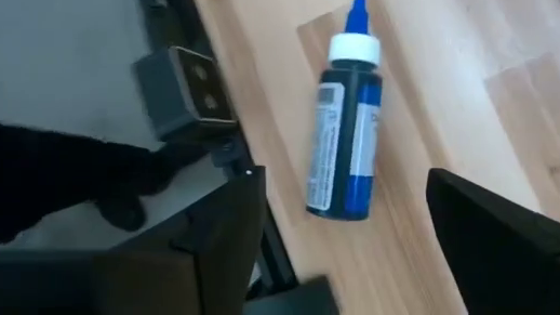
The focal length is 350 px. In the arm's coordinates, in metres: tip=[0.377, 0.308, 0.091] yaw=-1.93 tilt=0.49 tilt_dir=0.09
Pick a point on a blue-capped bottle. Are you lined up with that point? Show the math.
Blue-capped bottle: at (347, 143)
Going straight down, the gripper lands at: (369, 168)
Gap right in the image ~ -0.010 m
Gap up in the image ~ 0.013 m
Image right, in the arm's axes = (cos(yaw), sin(yaw)) = (cos(-1.93), sin(-1.93)) = (-0.352, -0.936)
Image up, in the arm's axes = (-sin(yaw), cos(yaw)) = (0.936, -0.352)
Move = gap right * image right + gap up * image up = -0.010 * (-0.352, -0.936) + 0.013 * (0.936, -0.352) = (0.016, 0.005) m
New position = tip + move = (0.377, 0.308) + (0.016, 0.005) = (0.393, 0.313) m
Distance to move = sqrt(0.016**2 + 0.005**2) = 0.017 m
Lined up (within 0.02 m)? 0.017 < 0.02, so yes
